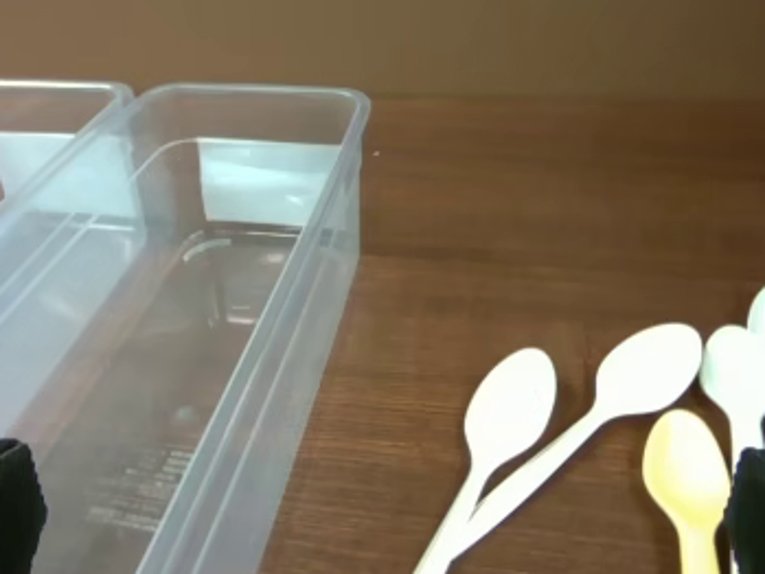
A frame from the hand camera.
Q: Would tapping the broad white spoon near (514, 397) from the right move it closer to the middle of the image?
A: yes
Q: With x growing to the right, is centre_x minus the broad white spoon near (514, 397)'s x greater than zero?
A: no
